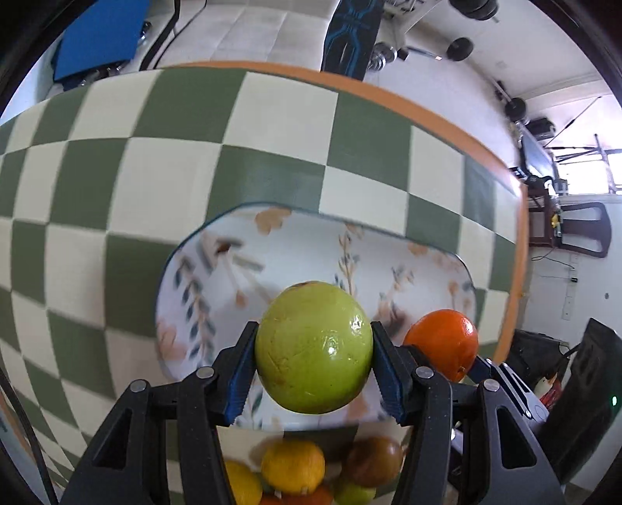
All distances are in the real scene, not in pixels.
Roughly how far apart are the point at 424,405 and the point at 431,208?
0.20m

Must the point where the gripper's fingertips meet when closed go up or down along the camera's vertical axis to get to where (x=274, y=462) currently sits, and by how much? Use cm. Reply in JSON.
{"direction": "down", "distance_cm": 13.4}

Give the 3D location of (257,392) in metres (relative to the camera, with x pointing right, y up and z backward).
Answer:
(-0.043, -0.099, -0.161)

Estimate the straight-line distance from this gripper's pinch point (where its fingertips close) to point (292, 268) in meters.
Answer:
0.05

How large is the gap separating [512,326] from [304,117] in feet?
1.39

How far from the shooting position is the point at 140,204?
0.14 meters

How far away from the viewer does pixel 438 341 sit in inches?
5.07

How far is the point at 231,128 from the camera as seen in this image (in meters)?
0.15

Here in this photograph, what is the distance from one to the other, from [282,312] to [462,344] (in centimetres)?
11.3

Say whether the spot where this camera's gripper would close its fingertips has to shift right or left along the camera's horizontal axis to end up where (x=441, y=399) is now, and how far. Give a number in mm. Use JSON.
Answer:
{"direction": "right", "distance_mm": 40}

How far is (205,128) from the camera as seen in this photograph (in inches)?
5.67

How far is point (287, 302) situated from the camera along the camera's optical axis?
98mm

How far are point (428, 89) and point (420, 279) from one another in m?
1.55

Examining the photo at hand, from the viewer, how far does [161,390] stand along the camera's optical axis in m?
0.06

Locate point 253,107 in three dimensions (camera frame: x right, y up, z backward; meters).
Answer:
(-0.046, 0.121, -0.153)

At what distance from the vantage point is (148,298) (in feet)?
0.47

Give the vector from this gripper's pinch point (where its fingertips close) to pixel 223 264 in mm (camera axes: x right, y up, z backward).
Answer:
(-57, 35, -16)

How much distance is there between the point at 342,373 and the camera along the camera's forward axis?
3.40 inches

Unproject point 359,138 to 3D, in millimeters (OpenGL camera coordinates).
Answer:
(40, 107, -180)

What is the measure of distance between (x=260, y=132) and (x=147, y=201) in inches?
3.85

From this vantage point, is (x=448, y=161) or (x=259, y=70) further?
(x=448, y=161)

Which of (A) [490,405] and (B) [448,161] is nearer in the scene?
(A) [490,405]

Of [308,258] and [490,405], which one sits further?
[308,258]

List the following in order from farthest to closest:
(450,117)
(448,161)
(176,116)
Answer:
(450,117)
(448,161)
(176,116)

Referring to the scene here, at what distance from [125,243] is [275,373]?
14.4 centimetres

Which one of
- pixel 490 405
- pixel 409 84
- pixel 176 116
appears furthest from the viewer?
pixel 409 84

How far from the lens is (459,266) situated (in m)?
0.19
